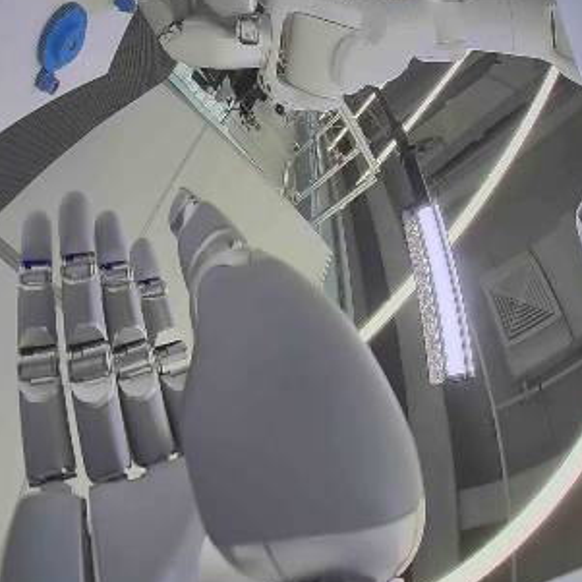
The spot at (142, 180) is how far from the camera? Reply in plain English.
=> In this image, the depth of the spot at (142, 180) is roughly 1158 mm.
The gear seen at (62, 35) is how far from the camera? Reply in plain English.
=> In this image, the depth of the gear seen at (62, 35) is roughly 138 mm.
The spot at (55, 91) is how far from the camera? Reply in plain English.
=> In this image, the depth of the spot at (55, 91) is roughly 172 mm.
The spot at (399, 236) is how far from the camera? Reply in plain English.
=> In this image, the depth of the spot at (399, 236) is roughly 2888 mm.
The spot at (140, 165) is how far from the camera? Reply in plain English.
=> In this image, the depth of the spot at (140, 165) is roughly 1144 mm.
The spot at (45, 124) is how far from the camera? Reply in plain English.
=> In this image, the depth of the spot at (45, 124) is roughly 223 mm.
